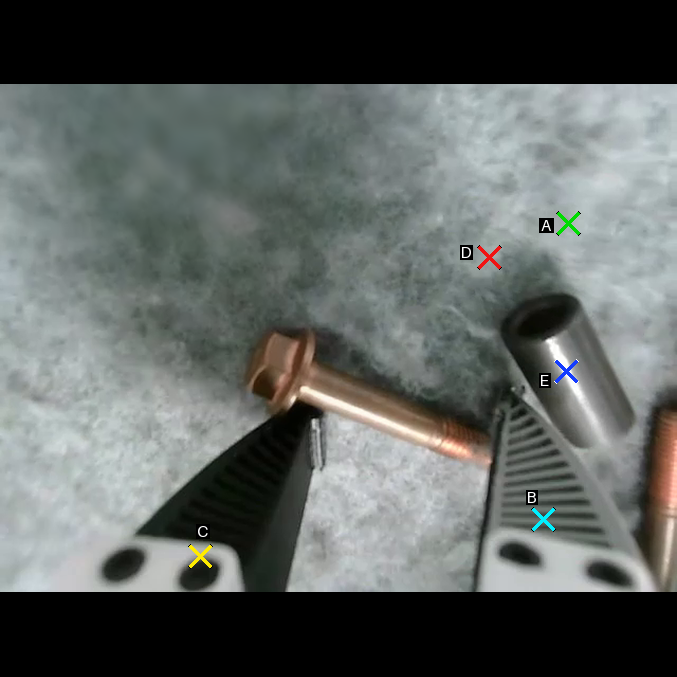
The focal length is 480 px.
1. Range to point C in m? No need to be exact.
Somewhere near 0.07 m.
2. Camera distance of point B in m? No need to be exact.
0.08 m from the camera.
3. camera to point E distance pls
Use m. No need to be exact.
Approximately 0.12 m.
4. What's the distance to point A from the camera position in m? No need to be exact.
Roughly 0.13 m from the viewpoint.
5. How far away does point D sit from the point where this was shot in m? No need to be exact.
Approximately 0.13 m.
